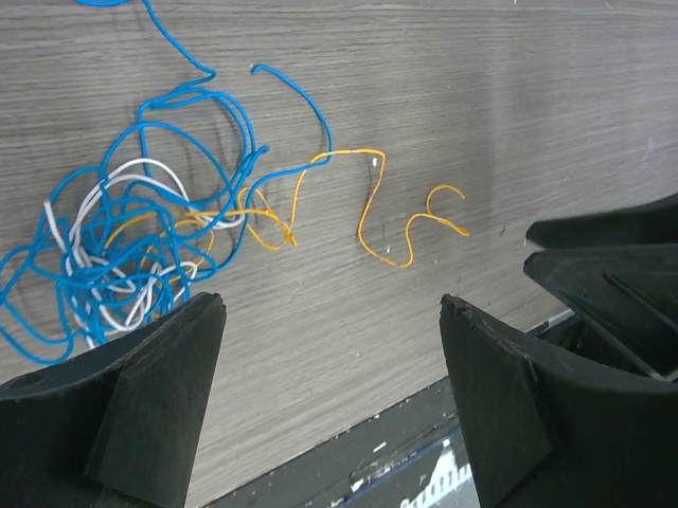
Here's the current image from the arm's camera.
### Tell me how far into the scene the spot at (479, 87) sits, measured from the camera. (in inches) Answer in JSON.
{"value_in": 12.1}

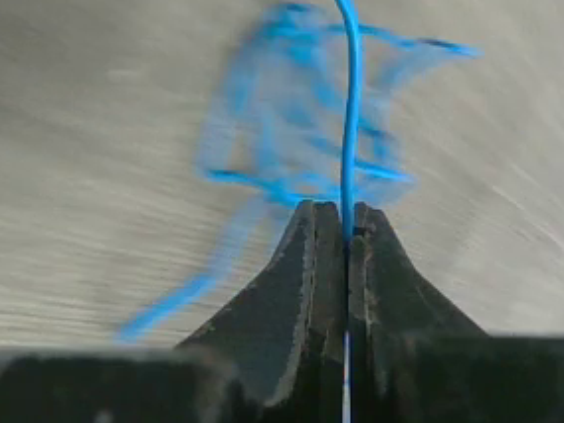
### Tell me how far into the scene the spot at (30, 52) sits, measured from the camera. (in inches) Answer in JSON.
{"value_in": 5.9}

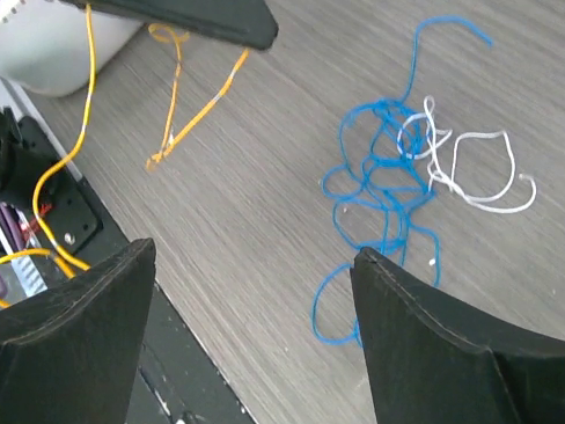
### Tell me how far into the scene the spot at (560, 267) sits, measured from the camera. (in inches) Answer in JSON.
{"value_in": 12.9}

